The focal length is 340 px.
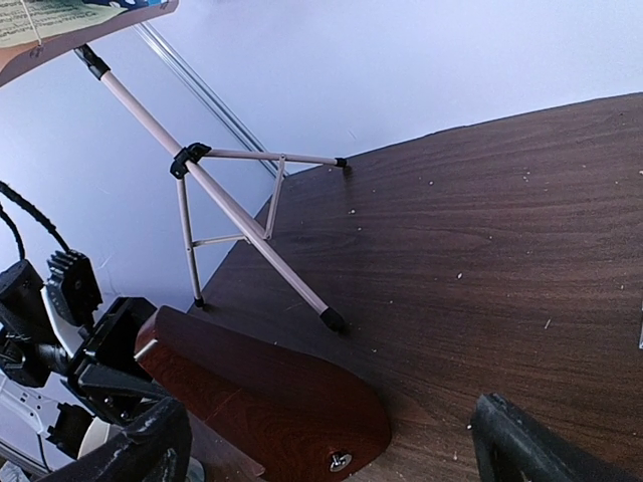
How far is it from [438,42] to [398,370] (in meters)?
0.435

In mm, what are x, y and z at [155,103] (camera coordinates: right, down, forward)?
(-423, -334, 728)

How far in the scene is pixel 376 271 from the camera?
1.343 feet

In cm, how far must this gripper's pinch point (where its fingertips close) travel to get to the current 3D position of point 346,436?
16.0

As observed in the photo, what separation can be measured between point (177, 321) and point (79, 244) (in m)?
0.605

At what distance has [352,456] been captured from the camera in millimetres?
232

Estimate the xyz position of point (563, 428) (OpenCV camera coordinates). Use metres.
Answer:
(0.159, 0.127, 0.166)

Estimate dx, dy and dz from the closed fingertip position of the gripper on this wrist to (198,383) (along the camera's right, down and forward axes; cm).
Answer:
(-7.8, 3.2, 9.1)

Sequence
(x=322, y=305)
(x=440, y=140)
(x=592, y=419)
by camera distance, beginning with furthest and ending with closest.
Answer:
(x=440, y=140) > (x=322, y=305) > (x=592, y=419)

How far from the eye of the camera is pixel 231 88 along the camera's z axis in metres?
0.758

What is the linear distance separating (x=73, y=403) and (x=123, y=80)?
0.762m

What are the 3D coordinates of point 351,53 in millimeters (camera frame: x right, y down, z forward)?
(42, -312, 518)

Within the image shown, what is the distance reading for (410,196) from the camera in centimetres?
46.9

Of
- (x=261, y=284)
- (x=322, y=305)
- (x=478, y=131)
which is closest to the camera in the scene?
(x=322, y=305)

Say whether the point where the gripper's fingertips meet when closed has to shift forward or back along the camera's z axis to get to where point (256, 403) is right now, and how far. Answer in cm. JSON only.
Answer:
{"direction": "forward", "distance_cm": 10.4}

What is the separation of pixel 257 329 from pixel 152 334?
31.7cm

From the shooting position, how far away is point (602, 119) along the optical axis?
0.308 meters

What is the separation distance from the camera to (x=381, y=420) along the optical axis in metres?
0.250

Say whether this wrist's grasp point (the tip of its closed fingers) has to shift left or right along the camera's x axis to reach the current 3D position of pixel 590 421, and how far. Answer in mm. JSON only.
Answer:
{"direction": "right", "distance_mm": 173}

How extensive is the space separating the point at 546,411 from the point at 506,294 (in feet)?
0.370

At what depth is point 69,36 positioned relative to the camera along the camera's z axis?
0.273m

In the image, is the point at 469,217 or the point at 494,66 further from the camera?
the point at 494,66

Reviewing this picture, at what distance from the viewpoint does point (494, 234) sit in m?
0.324

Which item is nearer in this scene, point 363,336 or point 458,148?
point 363,336

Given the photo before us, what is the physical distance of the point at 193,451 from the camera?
0.377 meters

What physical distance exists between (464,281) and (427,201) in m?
0.154
